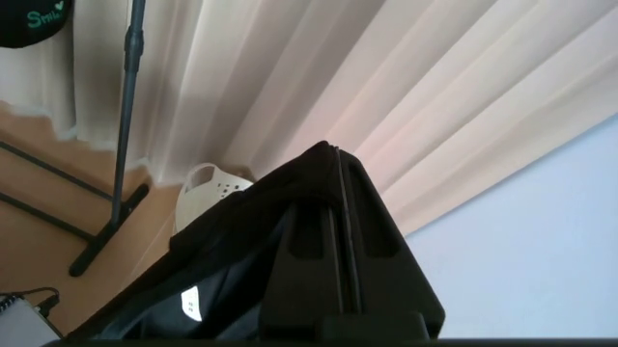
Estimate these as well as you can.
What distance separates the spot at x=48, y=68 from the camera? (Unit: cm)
103.8
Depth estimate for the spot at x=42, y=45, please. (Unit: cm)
105.7
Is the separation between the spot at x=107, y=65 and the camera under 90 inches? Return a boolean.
true
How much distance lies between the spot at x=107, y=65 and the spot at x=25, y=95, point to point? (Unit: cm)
46.9
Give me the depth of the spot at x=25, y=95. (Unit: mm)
1206
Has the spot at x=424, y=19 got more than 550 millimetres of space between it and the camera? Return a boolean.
true
